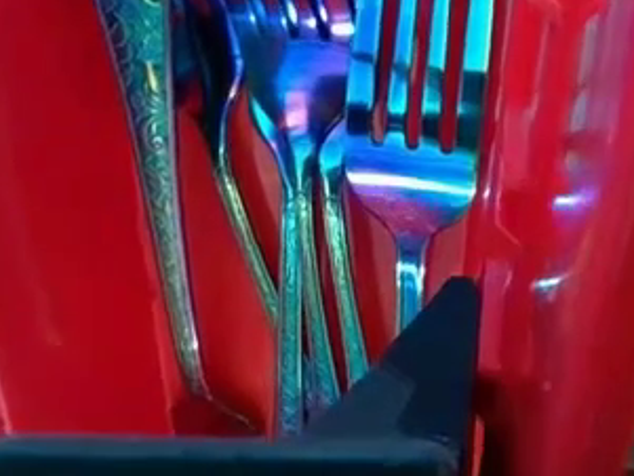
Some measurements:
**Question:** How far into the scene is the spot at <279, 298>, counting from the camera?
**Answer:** About 17.1 centimeters

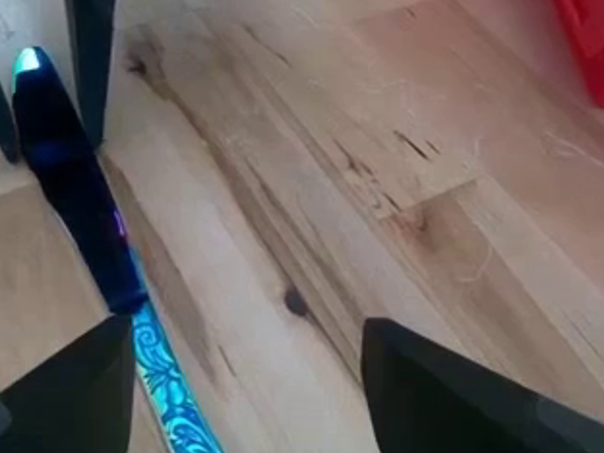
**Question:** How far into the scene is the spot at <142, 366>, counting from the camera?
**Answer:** About 15.3 centimeters

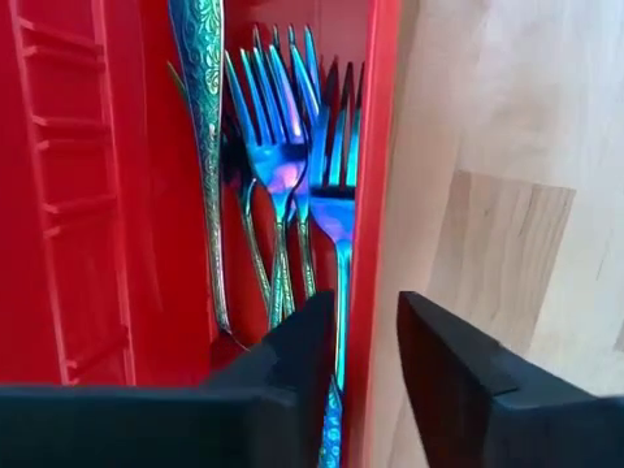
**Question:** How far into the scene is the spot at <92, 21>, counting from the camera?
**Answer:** About 13.0 centimeters

